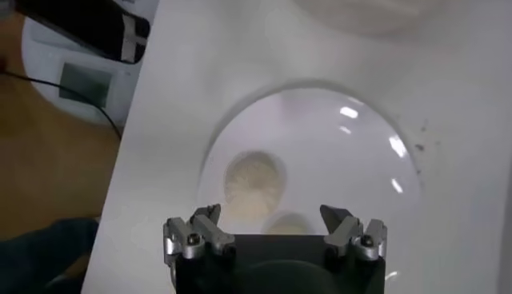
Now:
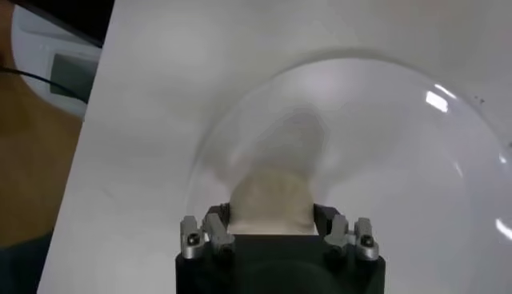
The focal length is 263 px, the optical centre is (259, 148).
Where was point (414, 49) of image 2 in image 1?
[353, 82]
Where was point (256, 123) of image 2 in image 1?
[246, 131]
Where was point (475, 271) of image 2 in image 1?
[388, 229]
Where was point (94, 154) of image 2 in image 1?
[132, 151]
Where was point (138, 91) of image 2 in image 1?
[164, 107]
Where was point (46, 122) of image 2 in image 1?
[48, 123]
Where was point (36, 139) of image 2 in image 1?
[38, 138]
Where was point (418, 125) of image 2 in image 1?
[353, 133]
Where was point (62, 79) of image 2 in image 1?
[72, 85]
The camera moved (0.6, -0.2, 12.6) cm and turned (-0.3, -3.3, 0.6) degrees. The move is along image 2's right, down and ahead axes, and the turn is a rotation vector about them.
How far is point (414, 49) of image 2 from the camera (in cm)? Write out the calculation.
In image 1: (353, 82)
Lens distortion: small
Without the rotation = (353, 82) rotated by (0.3, 3.3, -0.6) degrees = (370, 78)
Disparity in x = 370 - 414 = -44 px
Pixels from centre = 370 - 259 = 111 px
Depth = (focal length * move right - pixels from centre * move ahead) / disparity = (263 * 0.6 - 111 * 12.6) / (-44) = (157.8 - 1398.6) / (-44) = -1240.8 / (-44) = 28.2 cm
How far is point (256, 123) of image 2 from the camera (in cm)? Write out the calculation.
In image 1: (246, 131)
Lens distortion: small
Without the rotation = (246, 131) rotated by (0.3, 3.3, -0.6) degrees = (261, 130)
Disparity in y = 130 - 123 = 7 px, too small to triangulate
Depth by eye ≈ 25.3 cm
